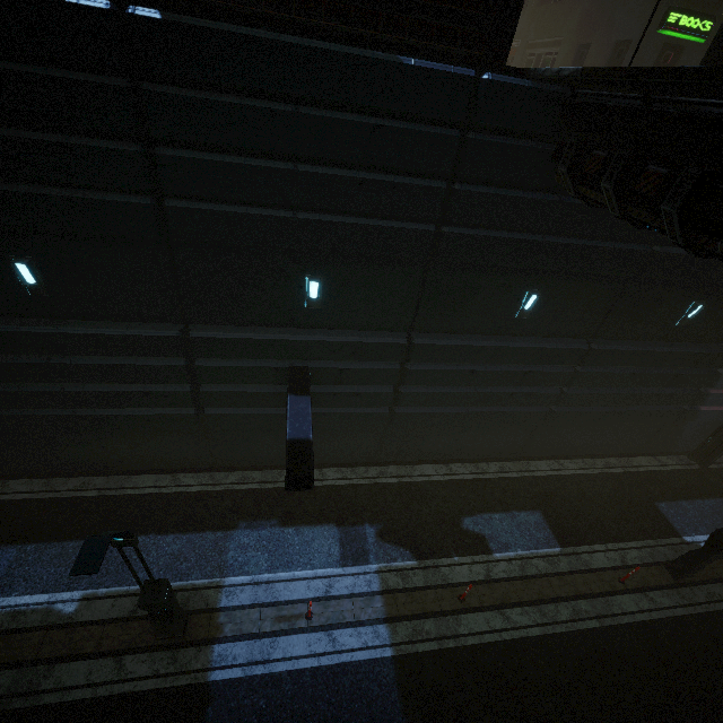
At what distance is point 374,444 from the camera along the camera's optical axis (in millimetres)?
13273

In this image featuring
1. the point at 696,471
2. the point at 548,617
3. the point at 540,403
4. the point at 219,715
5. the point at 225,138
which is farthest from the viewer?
the point at 696,471

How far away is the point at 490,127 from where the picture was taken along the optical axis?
23.7ft

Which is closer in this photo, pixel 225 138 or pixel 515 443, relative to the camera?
pixel 225 138

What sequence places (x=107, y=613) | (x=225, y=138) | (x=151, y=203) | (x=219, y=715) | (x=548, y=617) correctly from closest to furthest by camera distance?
(x=225, y=138) → (x=151, y=203) → (x=219, y=715) → (x=107, y=613) → (x=548, y=617)

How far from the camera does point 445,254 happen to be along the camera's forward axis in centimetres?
874

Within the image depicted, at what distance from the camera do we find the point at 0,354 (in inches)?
348

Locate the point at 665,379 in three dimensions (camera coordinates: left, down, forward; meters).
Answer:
(-10.85, 0.62, 12.88)

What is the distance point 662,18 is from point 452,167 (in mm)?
17140

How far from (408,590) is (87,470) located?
435 inches

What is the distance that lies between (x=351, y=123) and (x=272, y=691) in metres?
12.5

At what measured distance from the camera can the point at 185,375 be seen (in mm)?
9914

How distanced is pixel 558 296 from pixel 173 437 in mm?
12483

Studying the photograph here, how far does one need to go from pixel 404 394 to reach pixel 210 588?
7757 millimetres

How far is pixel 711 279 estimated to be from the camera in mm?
10344

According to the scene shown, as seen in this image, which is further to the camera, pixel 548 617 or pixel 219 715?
pixel 548 617

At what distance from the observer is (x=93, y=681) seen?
324 inches

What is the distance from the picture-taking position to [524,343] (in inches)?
432

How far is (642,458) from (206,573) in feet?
59.0

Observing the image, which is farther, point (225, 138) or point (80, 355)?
point (80, 355)

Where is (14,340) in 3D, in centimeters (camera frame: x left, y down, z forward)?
(826, -50, 859)

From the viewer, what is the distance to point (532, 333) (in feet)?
36.0

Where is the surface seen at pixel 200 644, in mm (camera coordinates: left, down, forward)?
(4011, 7051, 9008)
